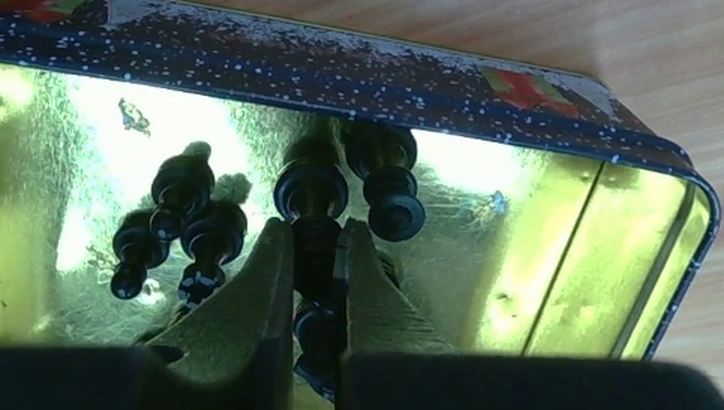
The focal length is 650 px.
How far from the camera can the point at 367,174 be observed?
15.8 centimetres

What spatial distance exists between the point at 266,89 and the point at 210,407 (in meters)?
0.078

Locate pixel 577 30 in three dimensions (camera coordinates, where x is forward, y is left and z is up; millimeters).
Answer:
(165, -56, 46)

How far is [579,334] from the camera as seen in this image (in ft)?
0.696

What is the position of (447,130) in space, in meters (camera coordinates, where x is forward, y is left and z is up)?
(0.118, -0.016, 0.014)

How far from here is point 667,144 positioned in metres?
0.133

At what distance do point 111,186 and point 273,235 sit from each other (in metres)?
0.071

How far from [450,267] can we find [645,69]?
79 mm

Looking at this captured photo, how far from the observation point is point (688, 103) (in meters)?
0.179

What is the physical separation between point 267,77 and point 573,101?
0.235ft

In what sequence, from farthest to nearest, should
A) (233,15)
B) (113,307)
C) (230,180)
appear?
(113,307) > (230,180) > (233,15)

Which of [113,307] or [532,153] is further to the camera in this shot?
[113,307]

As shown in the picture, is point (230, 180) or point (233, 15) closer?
point (233, 15)

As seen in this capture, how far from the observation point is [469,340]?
0.214 m

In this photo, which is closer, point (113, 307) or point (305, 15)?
point (305, 15)

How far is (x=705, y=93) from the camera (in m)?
0.178

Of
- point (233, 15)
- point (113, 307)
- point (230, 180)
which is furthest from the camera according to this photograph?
point (113, 307)

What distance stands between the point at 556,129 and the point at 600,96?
3.7 centimetres

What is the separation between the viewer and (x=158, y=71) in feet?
0.368

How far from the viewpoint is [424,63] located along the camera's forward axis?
149 millimetres

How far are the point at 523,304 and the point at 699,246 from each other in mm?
77

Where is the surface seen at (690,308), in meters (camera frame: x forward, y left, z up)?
(0.219, -0.109, -0.034)

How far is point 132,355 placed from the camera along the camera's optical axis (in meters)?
0.035
